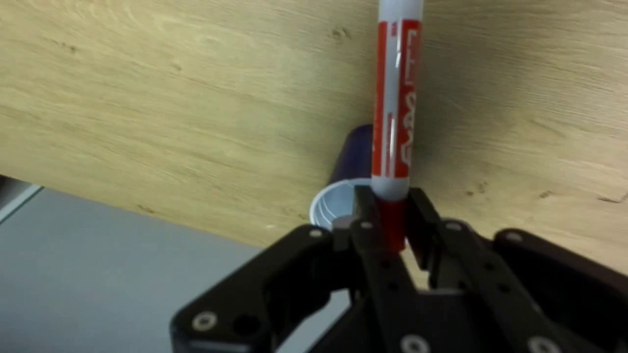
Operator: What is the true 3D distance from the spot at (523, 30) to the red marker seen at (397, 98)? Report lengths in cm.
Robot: Roughly 24.0cm in a straight line.
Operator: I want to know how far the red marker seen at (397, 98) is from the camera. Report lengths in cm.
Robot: Looks like 14.4cm.
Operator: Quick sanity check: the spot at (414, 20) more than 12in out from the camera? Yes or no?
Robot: no
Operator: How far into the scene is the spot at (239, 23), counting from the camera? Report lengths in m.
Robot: Around 0.351m.
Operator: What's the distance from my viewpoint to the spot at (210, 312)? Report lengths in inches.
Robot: Roughly 3.4in.
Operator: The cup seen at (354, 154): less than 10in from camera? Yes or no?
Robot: no
